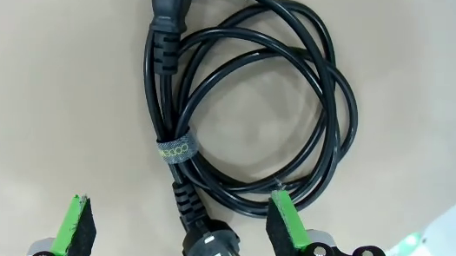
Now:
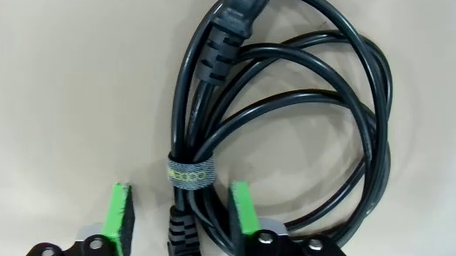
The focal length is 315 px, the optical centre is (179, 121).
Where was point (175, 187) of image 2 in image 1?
[169, 164]
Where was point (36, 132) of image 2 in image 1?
[55, 152]
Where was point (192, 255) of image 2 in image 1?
[202, 219]
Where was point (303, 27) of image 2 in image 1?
[231, 9]
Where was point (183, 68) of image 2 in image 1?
[146, 68]
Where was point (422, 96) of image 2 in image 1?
[364, 29]
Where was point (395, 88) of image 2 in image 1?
[333, 30]
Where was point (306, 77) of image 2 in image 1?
[245, 46]
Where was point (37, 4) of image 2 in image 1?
[28, 56]
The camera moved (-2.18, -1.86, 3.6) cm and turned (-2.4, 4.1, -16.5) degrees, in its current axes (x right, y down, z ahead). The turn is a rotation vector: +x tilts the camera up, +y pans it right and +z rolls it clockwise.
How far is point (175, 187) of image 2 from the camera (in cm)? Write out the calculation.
Match in image 1: (169, 164)
Lens distortion: small
Corrected for the turn = (169, 164) rotated by (2.4, -4.1, 16.5) degrees = (137, 143)
Disparity in y = 143 − 187 = -44 px
Pixels from centre = 143 − 121 = 22 px
Depth = (focal length × move down − pixels from centre × move ahead) ÷ disparity = (315 × (-1.86) − 22 × 3.6) ÷ (-44) = (-585.9 − 79.2) ÷ (-44) = -665.1 ÷ (-44) = 15.1 cm
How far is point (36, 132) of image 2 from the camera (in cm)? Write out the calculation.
Match in image 1: (55, 152)
Lens distortion: too large to triangulate
Depth by eye ≈ 14.6 cm
